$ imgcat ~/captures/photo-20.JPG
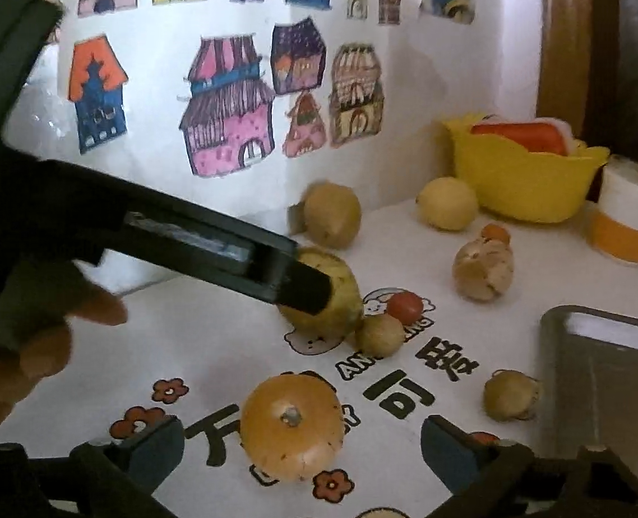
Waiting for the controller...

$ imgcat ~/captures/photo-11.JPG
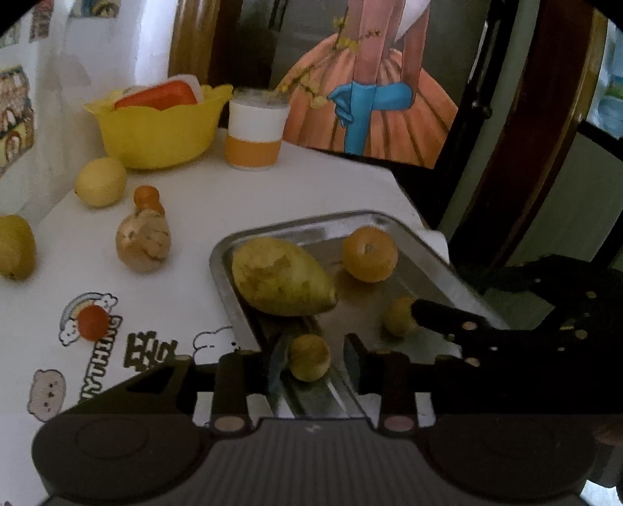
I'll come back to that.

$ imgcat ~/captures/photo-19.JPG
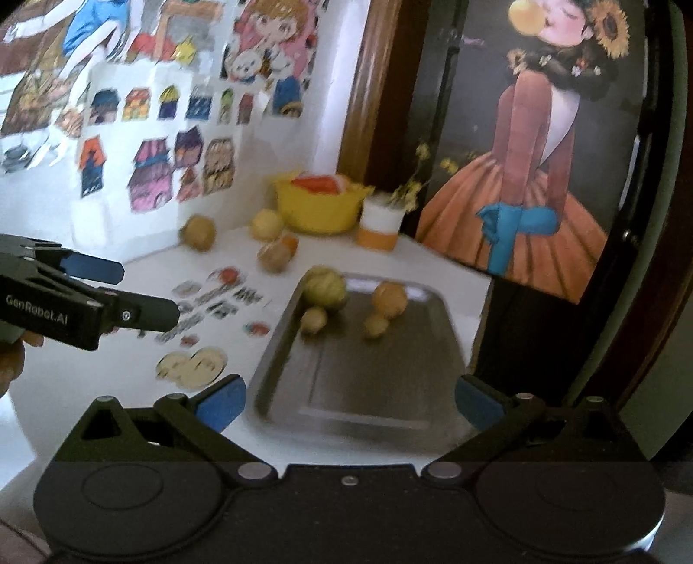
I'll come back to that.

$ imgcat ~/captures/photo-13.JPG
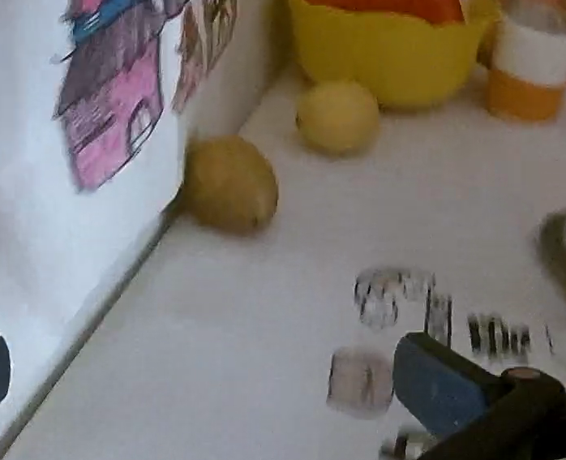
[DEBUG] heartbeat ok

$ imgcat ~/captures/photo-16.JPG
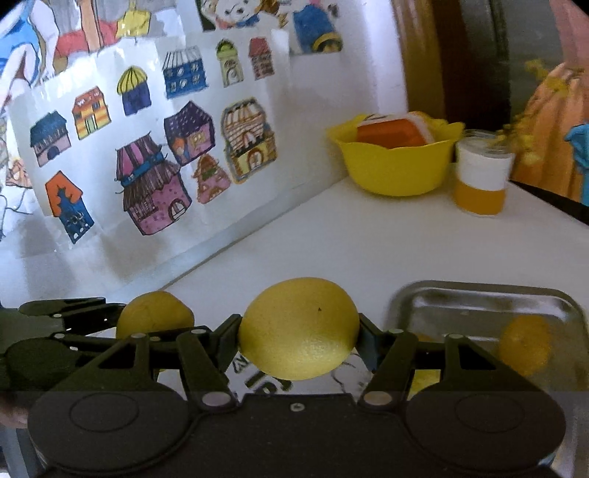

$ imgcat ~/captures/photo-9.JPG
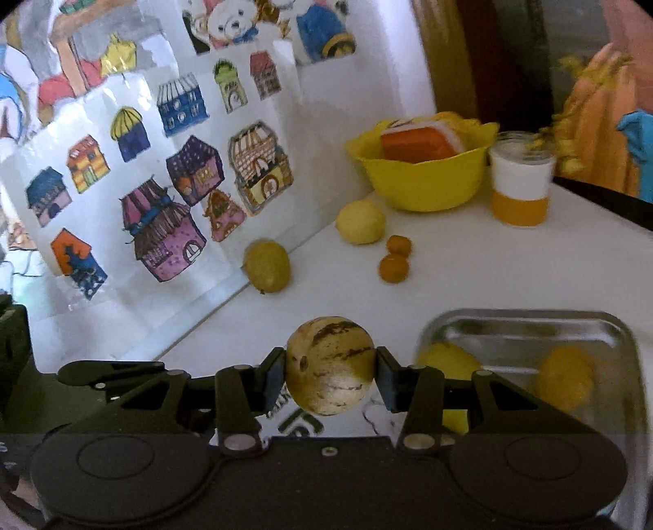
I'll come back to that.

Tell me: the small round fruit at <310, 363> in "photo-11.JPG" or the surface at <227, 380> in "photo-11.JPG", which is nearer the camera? Closer: the surface at <227, 380> in "photo-11.JPG"
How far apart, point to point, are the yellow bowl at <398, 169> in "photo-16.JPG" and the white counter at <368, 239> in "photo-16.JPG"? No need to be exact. Somewhere around 10cm.
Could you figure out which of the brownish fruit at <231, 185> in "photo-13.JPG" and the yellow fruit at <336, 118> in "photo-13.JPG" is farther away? That would be the yellow fruit.
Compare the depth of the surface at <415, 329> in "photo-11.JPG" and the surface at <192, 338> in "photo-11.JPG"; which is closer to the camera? The surface at <192, 338> in "photo-11.JPG" is the nearer one.
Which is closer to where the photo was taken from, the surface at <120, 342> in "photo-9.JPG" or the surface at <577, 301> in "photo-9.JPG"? The surface at <577, 301> in "photo-9.JPG" is nearer.
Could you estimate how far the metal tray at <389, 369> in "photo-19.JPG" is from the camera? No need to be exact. It's about 33cm away.
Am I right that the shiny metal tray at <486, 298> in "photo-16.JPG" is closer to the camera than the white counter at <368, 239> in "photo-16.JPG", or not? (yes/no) Yes
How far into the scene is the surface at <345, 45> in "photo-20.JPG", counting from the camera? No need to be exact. Roughly 36cm.
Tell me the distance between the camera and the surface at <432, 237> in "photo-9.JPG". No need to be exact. I'd estimate 37cm.
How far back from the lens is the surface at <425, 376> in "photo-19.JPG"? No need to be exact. Somewhere near 32cm.
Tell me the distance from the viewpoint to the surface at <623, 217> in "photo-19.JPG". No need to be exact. That's 70cm.
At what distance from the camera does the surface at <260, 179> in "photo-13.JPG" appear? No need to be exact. The surface at <260, 179> in "photo-13.JPG" sits about 35cm away.
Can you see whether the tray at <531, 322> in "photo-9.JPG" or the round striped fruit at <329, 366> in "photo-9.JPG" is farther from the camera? The tray, it's more distant.
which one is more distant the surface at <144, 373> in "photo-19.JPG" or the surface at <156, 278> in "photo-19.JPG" The farther one is the surface at <156, 278> in "photo-19.JPG".
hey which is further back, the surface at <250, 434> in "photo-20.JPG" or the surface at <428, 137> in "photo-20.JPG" I think the surface at <428, 137> in "photo-20.JPG".
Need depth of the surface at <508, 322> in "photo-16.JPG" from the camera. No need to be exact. Approximately 19cm.
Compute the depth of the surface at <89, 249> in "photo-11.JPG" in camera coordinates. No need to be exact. It's roughly 21cm from the lens.
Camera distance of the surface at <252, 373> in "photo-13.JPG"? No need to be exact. I'd estimate 28cm.
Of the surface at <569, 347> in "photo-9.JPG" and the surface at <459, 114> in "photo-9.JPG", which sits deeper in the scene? The surface at <459, 114> in "photo-9.JPG" is the more distant one.
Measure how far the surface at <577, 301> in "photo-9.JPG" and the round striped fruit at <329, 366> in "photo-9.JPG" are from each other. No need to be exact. It's about 27cm.
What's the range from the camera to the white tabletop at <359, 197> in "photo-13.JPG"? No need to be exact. I'd say 41cm.
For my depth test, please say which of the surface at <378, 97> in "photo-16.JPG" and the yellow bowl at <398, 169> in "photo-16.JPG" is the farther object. The surface at <378, 97> in "photo-16.JPG" is deeper.
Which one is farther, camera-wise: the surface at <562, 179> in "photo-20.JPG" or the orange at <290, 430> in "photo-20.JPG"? The surface at <562, 179> in "photo-20.JPG", it's more distant.
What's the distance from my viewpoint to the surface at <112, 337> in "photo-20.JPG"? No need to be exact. The camera is 26cm from the surface at <112, 337> in "photo-20.JPG".
